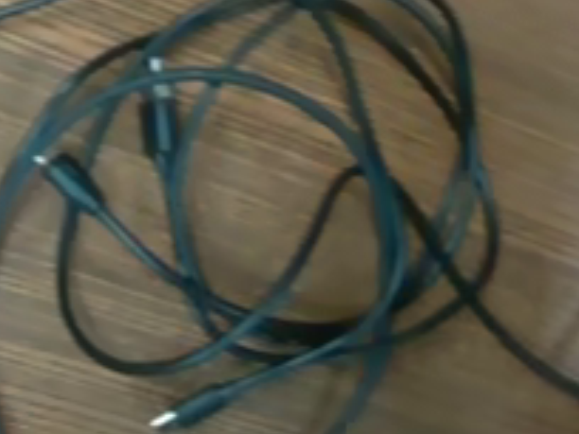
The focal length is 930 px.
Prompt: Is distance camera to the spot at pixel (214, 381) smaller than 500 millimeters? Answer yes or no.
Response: yes

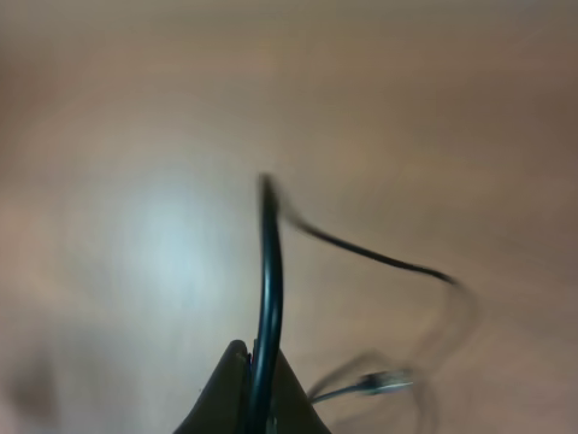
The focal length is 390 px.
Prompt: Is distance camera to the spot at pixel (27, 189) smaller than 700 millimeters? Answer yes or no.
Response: yes

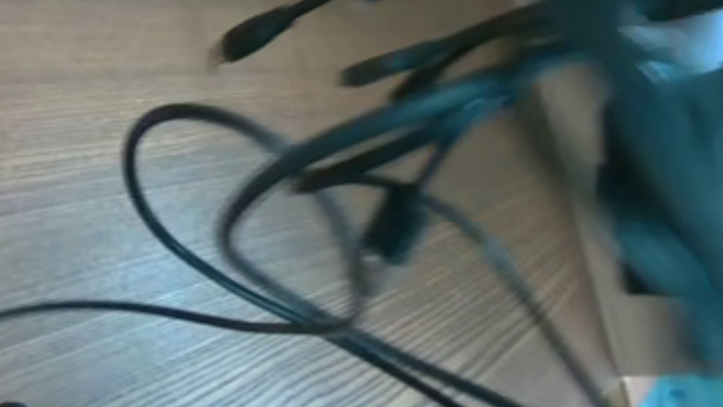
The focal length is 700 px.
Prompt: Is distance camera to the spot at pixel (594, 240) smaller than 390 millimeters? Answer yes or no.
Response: no

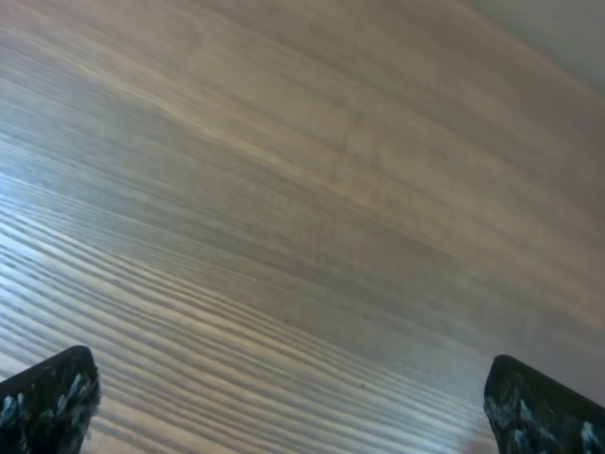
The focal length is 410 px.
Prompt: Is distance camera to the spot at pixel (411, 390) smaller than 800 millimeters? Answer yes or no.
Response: yes

